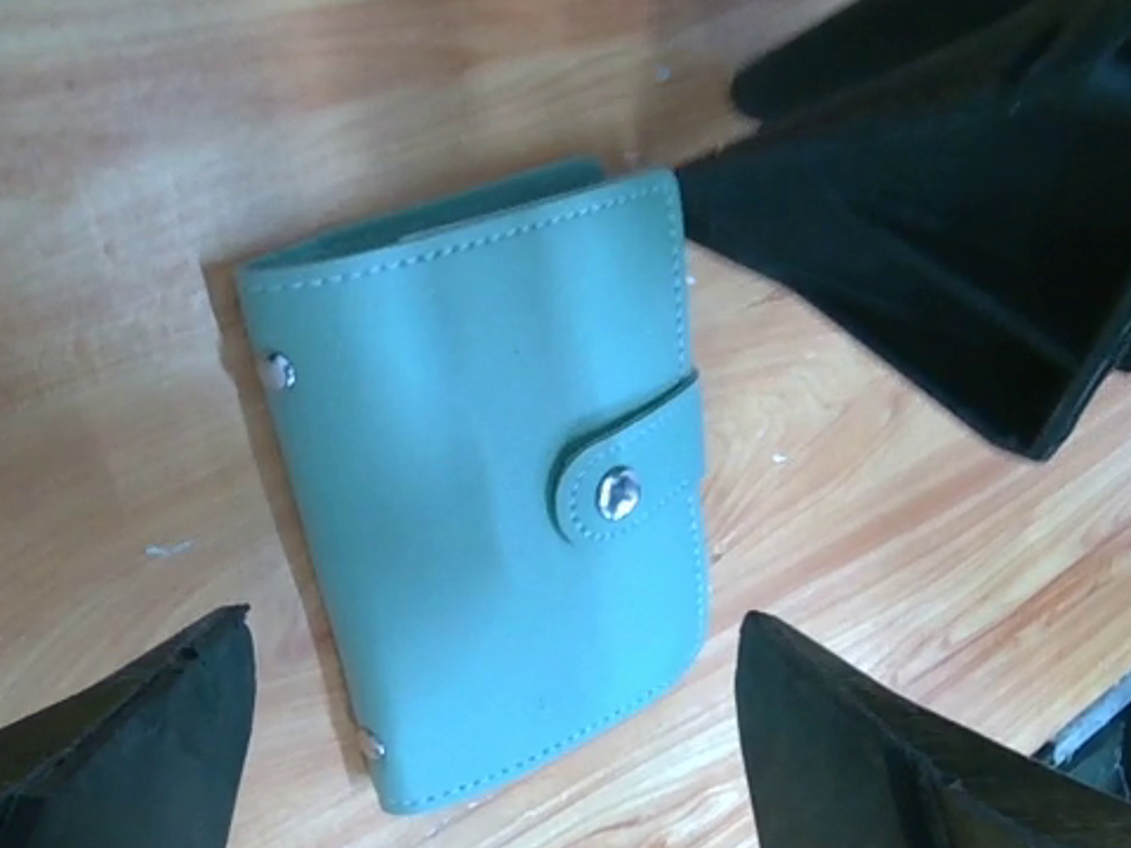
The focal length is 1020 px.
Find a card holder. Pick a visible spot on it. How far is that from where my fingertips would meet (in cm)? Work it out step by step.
Where the fingertips would meet: pixel (491, 631), depth ≈ 14.9 cm
Card holder: pixel (472, 323), depth ≈ 16.3 cm
Forward = object depth - fingertip depth = 16.3 - 14.9 = 1.4 cm
Right of the fingertips ≈ -0.3 cm
Down from the fingertips ≈ -4.7 cm
Total distance = √(forward² + right² + down²) = √(1.4² + (-0.3)² + (-4.7)²) = 4.9 cm
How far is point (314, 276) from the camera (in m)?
0.149
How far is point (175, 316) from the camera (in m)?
0.155
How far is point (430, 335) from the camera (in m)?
0.159
